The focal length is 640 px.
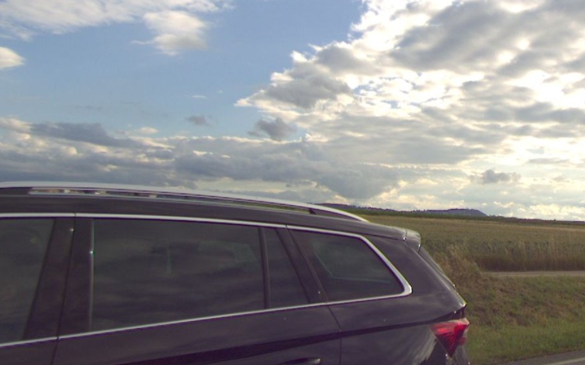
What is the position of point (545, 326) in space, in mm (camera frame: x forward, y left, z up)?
(11029, -4579, -2519)

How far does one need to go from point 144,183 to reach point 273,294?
66cm

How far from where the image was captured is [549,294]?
13.9 meters

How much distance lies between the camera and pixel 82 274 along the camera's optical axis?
2.31m

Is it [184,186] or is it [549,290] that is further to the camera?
[549,290]

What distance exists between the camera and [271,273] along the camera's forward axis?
2.71 m

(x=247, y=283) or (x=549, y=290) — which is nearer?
(x=247, y=283)

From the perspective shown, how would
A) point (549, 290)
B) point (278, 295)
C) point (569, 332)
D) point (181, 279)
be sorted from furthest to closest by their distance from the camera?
point (549, 290) → point (569, 332) → point (278, 295) → point (181, 279)

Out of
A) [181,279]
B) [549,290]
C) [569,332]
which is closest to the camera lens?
[181,279]

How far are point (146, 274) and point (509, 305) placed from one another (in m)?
11.6

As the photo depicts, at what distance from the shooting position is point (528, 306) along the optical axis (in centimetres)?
1300

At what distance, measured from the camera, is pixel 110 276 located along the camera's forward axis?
246 centimetres

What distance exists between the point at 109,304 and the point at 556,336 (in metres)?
8.23

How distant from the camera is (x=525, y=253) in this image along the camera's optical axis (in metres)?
20.0

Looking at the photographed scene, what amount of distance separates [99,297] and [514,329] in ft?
29.8

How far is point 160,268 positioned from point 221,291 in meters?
0.33

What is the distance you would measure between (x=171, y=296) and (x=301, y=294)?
550mm

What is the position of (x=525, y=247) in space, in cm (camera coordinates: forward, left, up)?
(2016, -761, -203)

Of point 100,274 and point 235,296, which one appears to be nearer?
point 100,274

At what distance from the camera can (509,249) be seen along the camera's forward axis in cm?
2033

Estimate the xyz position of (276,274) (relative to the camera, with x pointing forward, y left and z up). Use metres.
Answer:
(2.66, 0.06, -0.36)

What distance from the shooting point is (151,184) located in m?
2.73

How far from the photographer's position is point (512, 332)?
32.0 feet
